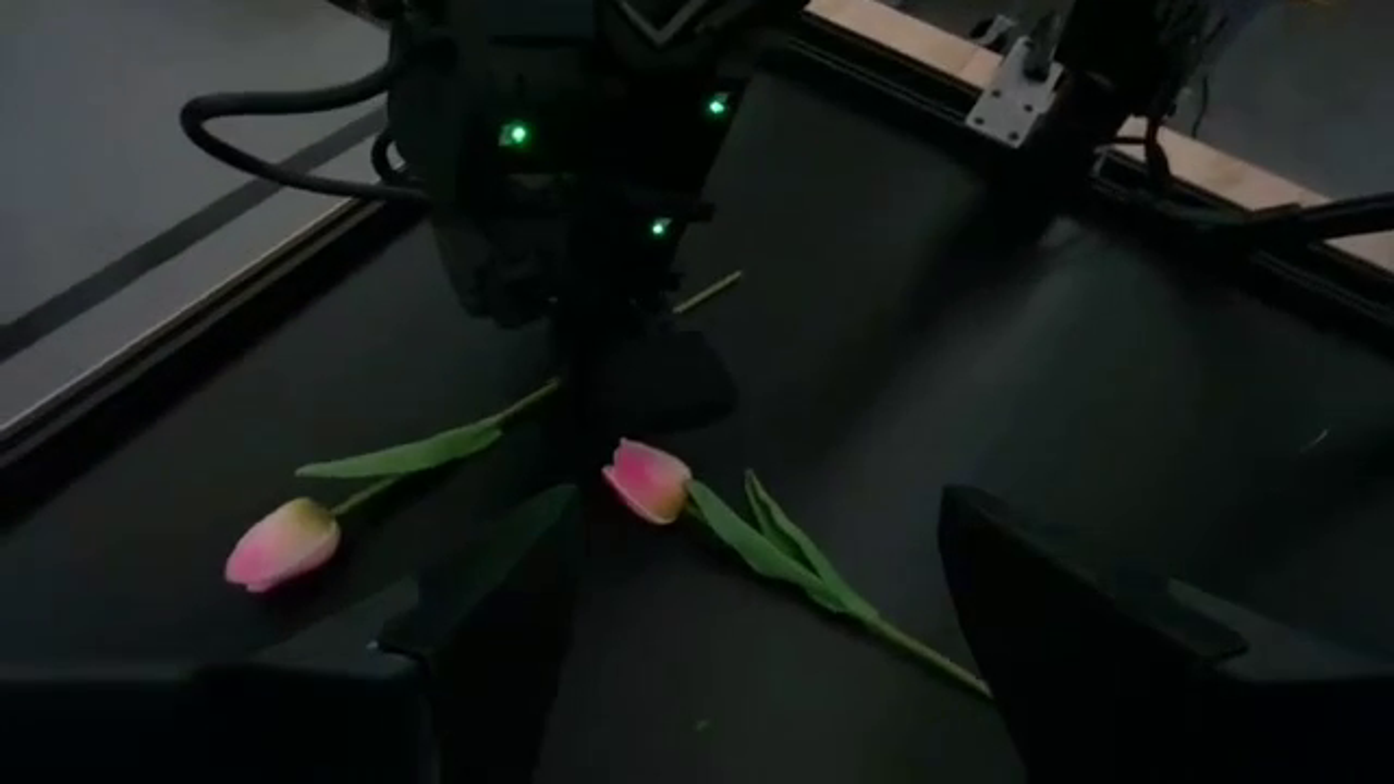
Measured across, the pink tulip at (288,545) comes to 2.9 cm.
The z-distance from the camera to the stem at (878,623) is 35.4 cm.
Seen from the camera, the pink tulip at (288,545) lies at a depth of 31.3 cm.
